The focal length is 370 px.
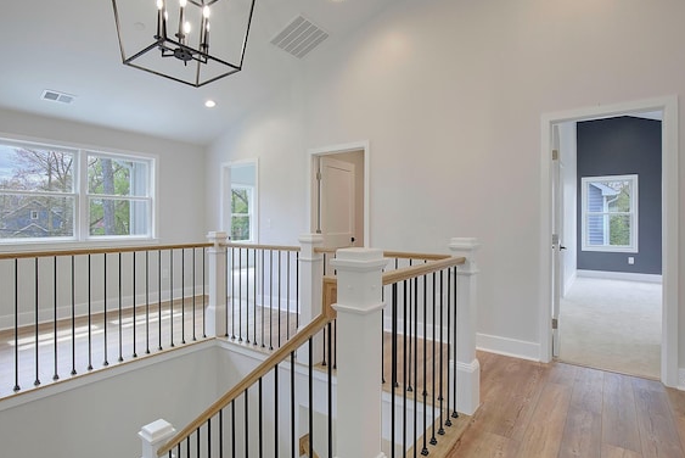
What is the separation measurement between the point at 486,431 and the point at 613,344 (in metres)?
2.51

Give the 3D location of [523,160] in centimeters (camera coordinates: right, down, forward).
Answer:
(161, -61, 322)

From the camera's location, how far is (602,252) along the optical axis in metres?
8.03

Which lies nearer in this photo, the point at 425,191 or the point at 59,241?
the point at 425,191

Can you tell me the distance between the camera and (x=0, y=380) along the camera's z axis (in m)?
2.93

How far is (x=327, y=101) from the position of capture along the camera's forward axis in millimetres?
4499

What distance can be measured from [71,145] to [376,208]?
393cm

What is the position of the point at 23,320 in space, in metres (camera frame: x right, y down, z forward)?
(-3.72, 1.08, 4.33)

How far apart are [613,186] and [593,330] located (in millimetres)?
5138

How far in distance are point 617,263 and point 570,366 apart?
6.27 meters

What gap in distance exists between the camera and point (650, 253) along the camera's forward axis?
7.46m

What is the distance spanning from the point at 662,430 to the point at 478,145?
244 centimetres

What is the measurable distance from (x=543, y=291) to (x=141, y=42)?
4.38m

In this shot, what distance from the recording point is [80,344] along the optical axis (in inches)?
147

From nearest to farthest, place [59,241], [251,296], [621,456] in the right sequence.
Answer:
[621,456]
[59,241]
[251,296]

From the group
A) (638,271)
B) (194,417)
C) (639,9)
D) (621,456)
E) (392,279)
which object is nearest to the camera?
(392,279)

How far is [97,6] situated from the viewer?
10.4ft

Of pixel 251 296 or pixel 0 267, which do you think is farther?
pixel 251 296

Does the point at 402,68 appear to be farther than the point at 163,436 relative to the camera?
Yes

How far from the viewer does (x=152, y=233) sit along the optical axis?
5495mm

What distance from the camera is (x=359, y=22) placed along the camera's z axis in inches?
164

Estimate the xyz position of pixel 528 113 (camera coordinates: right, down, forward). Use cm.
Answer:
(164, -101, 320)

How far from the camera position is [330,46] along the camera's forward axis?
4432 mm
